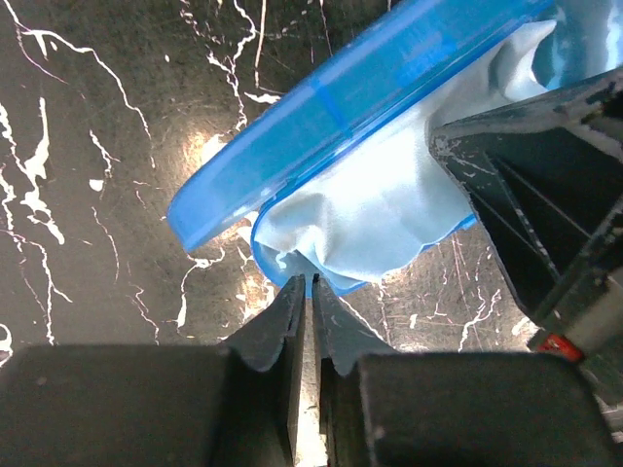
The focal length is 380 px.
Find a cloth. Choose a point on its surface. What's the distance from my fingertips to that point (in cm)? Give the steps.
Where the fingertips would meet: at (308, 286), depth: about 14.9 cm
Cloth: at (357, 223), depth: about 16.7 cm
Forward = object depth - fingertip depth = 16.7 - 14.9 = 1.8 cm
Right of the fingertips: about 2.2 cm
Down from the fingertips: about -2.5 cm
Distance = sqrt(forward^2 + right^2 + down^2) = sqrt(1.8^2 + 2.2^2 + (-2.5)^2) = 3.8 cm
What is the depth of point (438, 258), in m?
0.181
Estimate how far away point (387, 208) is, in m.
0.167
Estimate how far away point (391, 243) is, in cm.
16.8
